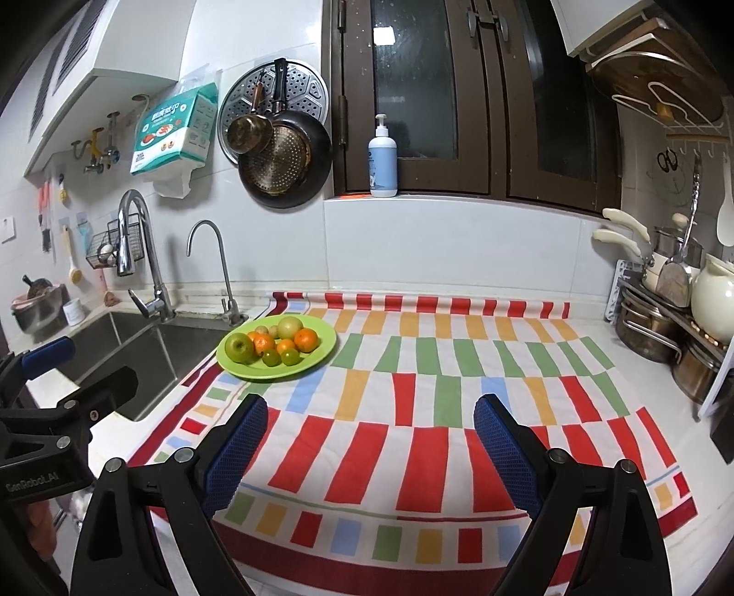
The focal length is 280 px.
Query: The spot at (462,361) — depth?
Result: Around 17.6 inches
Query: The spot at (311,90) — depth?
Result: Around 18.1 inches
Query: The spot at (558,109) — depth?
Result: Around 17.2 inches
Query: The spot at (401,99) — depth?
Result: Around 20.4 inches
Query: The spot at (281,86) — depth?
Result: Around 17.7 inches
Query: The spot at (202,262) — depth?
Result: Around 27.2 inches
